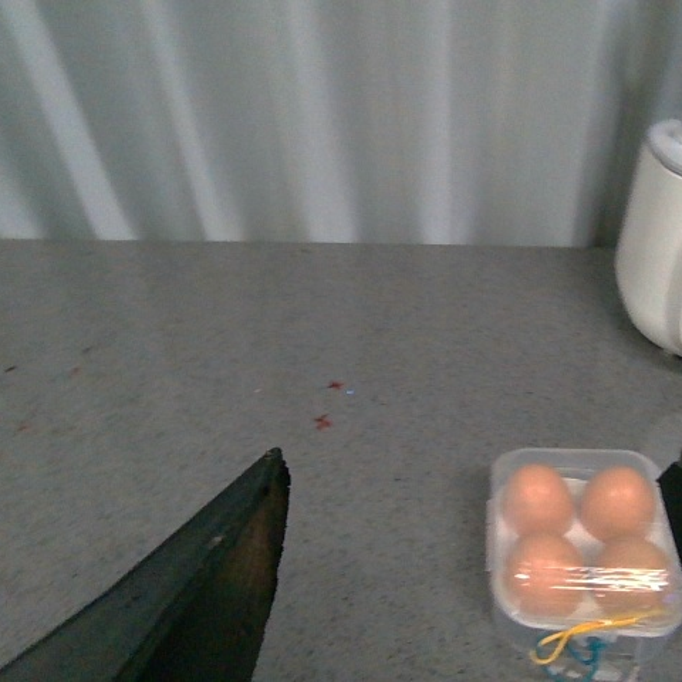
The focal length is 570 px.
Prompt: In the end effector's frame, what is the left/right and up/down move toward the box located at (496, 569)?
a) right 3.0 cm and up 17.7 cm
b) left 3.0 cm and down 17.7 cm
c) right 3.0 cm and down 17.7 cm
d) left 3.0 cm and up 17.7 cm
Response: c

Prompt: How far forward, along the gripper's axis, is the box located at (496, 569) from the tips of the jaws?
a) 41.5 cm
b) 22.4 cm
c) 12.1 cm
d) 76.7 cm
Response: c

